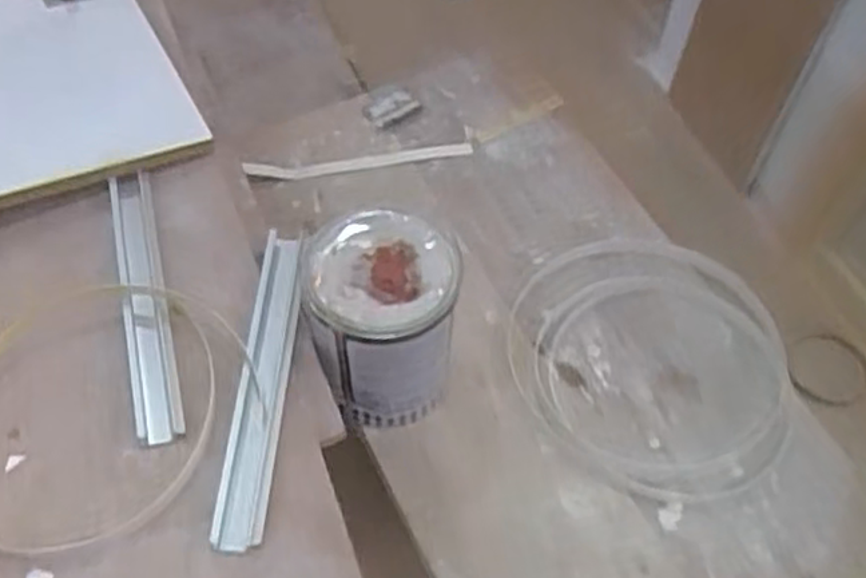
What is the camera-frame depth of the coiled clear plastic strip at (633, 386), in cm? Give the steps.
Edges: (508, 365), (787, 365)
Actual size across the view ≈ 32.9 cm
Size in pixels = 787 − 508 = 279 px
Focal length ≈ 870 px
Distance from the camera = focal length × actual size / size in pixels = 870 × 32.9 / 279 = 102.6 cm
